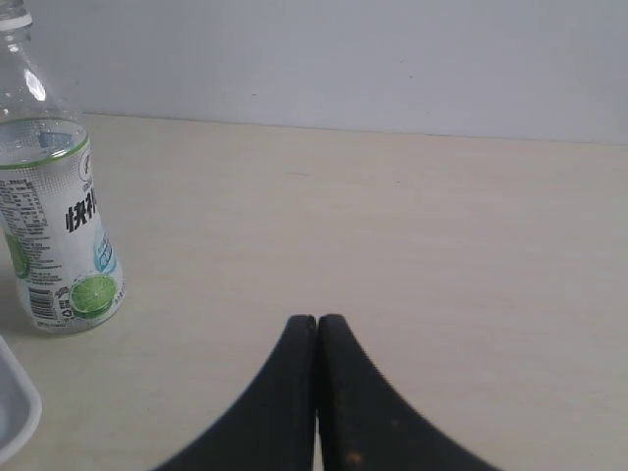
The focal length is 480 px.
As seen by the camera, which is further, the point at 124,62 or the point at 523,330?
the point at 124,62

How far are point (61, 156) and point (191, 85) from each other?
384 mm

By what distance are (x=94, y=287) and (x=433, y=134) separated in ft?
1.589

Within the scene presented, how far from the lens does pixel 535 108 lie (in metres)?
0.638

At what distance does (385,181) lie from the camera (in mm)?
561

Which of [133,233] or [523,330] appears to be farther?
[133,233]

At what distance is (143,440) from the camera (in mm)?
291

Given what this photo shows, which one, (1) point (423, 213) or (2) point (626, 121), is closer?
(1) point (423, 213)

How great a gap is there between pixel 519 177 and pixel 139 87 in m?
0.503

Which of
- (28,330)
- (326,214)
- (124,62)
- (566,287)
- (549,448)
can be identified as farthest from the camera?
(124,62)

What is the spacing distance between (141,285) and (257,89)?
13.43 inches

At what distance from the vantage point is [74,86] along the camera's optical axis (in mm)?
660

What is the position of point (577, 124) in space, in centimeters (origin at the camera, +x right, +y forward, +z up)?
(35.1, 64.7, 12.3)

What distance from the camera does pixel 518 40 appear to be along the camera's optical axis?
58.8cm

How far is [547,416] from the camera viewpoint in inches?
12.47

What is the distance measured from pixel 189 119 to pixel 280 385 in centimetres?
64.2

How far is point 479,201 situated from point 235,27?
1.179 ft

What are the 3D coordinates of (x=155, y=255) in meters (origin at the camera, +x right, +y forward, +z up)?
(-0.140, 0.433, -0.035)

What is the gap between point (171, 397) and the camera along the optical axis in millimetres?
316

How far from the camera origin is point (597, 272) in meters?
0.442

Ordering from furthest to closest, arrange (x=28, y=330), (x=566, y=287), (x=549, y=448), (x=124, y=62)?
(x=124, y=62)
(x=566, y=287)
(x=28, y=330)
(x=549, y=448)

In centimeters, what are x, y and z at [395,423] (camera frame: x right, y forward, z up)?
(1.2, 7.0, -3.0)

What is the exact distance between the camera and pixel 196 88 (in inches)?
25.66
